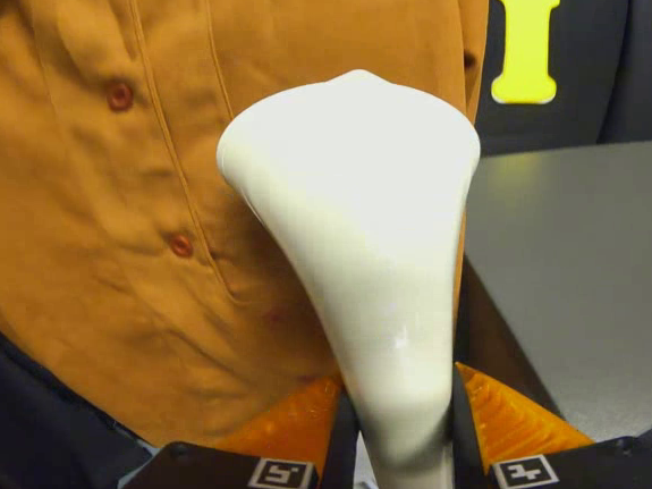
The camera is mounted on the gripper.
Need depth of the spot at <285, 174> from the camera. Round it.
12 centimeters
Which one is closer up, the shirt at <124, 134> or the spot at <564, 212>?
the shirt at <124, 134>
how far away is the spot at <620, 321> from the camera in this shot
Round it.
17 centimeters
how far away is the shirt at <124, 134> from the spot at <111, 87>
Round it.
3 centimeters
Which object has the greater depth, the spot at <629, 41> or the spot at <339, 43>?
the spot at <629, 41>
Where along the depth axis is the spot at <111, 87>, counting from the camera? Round it.
14 centimeters
distance the spot at <547, 422> and the spot at <339, 43>
Round it.
19 centimeters
